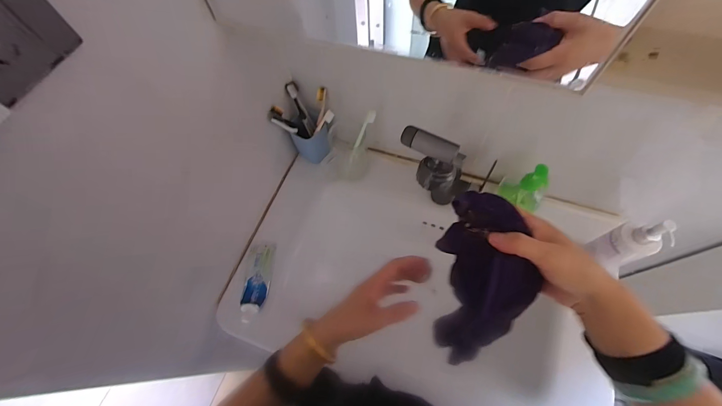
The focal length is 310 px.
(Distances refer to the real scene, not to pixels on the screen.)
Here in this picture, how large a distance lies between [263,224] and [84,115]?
40.3 centimetres

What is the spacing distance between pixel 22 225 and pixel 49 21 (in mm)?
182

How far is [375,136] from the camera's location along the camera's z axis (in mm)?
722

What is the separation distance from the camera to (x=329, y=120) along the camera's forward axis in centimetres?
61.7

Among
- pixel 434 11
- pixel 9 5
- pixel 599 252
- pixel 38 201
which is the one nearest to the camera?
pixel 9 5

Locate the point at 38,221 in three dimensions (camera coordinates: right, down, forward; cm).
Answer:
(-31.5, 1.8, 30.3)

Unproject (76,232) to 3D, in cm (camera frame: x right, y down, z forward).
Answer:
(-32.4, 3.4, 35.4)

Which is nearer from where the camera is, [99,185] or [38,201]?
[38,201]

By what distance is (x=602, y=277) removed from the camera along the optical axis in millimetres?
275

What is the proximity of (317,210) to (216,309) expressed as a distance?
280 mm

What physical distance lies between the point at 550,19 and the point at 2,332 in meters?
0.714

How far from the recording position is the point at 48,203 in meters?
0.309

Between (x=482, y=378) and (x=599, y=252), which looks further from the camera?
(x=482, y=378)

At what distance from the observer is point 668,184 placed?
684mm

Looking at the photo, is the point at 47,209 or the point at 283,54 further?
the point at 283,54

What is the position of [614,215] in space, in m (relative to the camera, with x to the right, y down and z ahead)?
(0.517, 0.026, 0.634)

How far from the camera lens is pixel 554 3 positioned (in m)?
0.596

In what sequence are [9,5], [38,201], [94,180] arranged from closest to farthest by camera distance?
[9,5] < [38,201] < [94,180]

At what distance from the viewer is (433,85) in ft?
1.883

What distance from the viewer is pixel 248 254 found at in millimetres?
658

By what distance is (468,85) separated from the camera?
54.4 centimetres

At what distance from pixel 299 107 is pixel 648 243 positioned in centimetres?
66.1

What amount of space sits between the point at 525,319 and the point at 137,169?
27.40 inches
